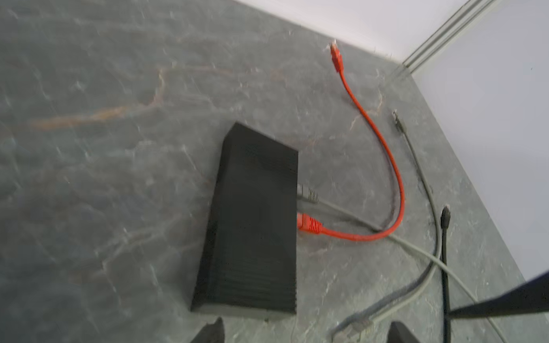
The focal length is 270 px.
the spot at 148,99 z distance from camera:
24 centimetres
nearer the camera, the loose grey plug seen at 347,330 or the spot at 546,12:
the loose grey plug seen at 347,330
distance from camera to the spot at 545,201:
52 centimetres
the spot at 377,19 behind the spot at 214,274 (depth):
38 centimetres
